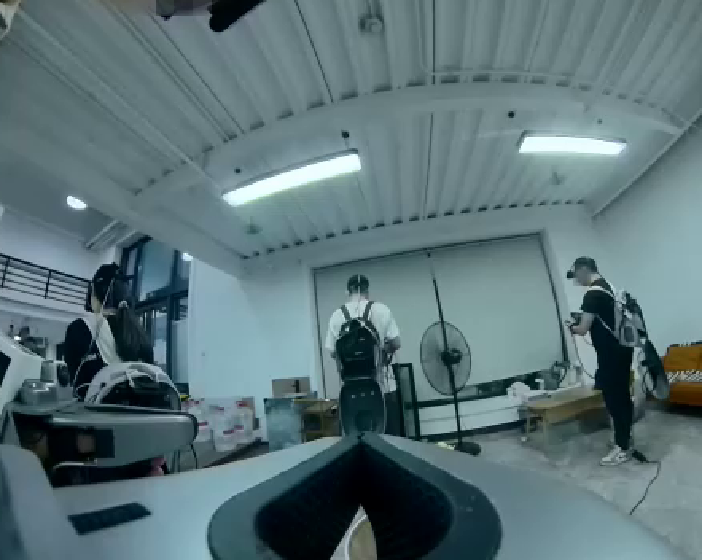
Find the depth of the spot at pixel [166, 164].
1.76 meters
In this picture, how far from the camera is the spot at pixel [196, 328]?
3.61 meters
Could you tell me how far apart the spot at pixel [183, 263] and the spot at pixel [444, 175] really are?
5.01 meters
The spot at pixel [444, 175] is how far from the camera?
2.43 meters
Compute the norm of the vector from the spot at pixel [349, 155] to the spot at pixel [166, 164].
1.58 meters
